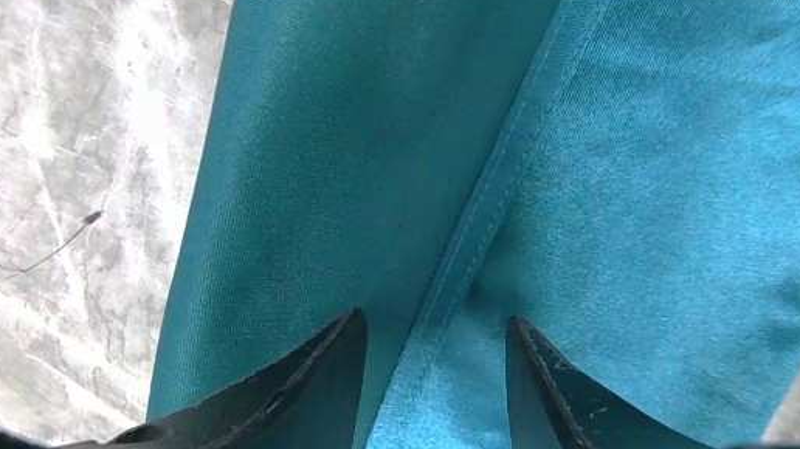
The gripper needs to line up with the cloth at pixel 624,113; what side-to-side move does that take?
1: right 4.5 centimetres
2: left 4.5 centimetres
-> 1
How far does the cloth at pixel 624,113 lie from the point of view of this shot?
1: 6.6 centimetres
2: 14.3 centimetres
-> 2
